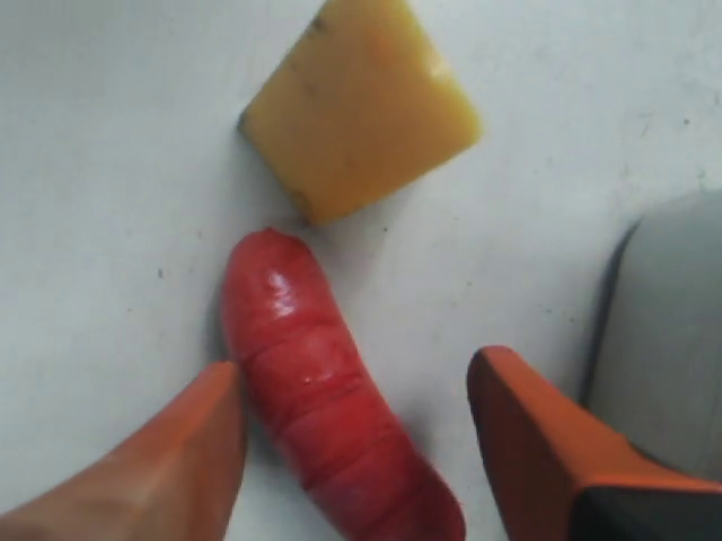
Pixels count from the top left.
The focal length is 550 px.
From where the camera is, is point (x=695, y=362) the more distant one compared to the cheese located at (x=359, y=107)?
Yes.
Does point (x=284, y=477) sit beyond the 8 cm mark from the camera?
Yes.
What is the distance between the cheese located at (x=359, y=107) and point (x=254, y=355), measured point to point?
~5.5 cm.
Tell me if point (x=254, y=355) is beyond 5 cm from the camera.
Yes.
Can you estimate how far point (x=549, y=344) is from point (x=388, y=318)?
~4.9 cm.
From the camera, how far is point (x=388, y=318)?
~14.7 cm.
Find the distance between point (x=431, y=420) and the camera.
~15.1 cm.
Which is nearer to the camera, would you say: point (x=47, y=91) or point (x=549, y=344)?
Point (x=47, y=91).
